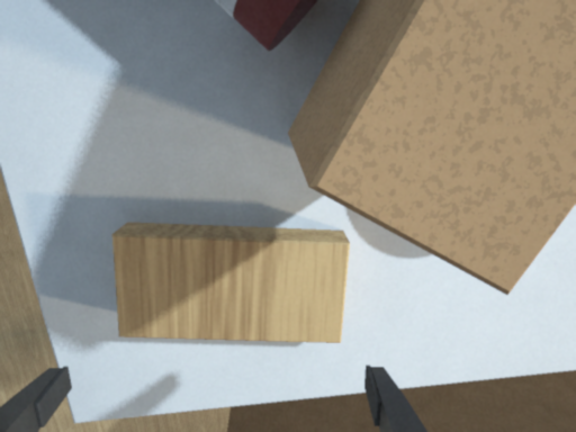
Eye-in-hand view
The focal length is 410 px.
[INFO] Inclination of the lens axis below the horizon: 75 degrees
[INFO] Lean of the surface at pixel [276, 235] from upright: 1 degree
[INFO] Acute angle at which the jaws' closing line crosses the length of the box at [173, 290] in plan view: 3 degrees
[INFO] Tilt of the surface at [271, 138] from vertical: 90 degrees
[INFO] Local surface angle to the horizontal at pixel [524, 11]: 0 degrees
